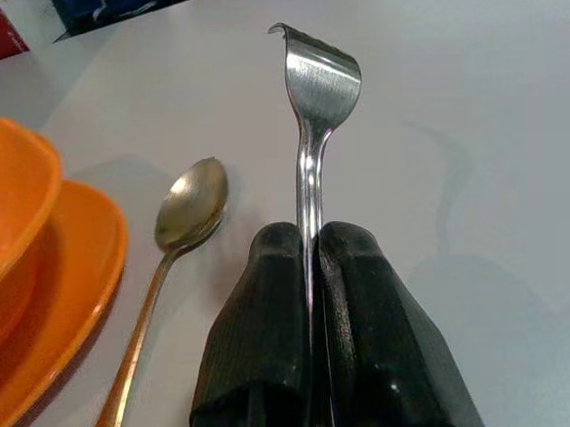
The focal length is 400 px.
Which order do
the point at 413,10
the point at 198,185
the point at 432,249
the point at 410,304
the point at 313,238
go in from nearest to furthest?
the point at 410,304 → the point at 313,238 → the point at 432,249 → the point at 198,185 → the point at 413,10

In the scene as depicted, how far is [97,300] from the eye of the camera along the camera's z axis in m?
0.179

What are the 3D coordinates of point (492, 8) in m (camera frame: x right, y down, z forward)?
(0.165, -0.164, 0.312)

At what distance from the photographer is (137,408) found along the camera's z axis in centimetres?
15.4

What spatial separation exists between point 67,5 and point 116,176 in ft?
1.977

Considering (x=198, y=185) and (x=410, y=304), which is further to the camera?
(x=198, y=185)

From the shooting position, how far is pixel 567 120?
20.3 cm

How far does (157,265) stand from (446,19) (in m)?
0.294

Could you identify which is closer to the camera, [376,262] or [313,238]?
[376,262]

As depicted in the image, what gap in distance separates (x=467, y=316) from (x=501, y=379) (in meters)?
0.024

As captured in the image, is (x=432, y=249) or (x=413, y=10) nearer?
(x=432, y=249)

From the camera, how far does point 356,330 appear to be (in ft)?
0.205

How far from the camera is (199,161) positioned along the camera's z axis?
25.0cm

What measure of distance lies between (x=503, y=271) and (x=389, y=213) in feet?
0.179

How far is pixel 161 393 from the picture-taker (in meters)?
0.155

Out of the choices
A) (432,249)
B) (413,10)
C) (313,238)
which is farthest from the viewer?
(413,10)

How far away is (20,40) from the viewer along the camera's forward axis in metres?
0.628

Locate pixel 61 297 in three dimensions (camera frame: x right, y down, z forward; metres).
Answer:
(-0.113, 0.042, 0.198)

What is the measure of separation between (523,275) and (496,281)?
1.0cm

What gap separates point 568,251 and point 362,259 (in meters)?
0.122

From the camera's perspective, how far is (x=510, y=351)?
0.134 meters

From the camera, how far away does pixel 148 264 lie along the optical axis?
0.680ft

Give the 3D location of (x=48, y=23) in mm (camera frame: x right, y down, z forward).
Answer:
(-418, -335, 684)
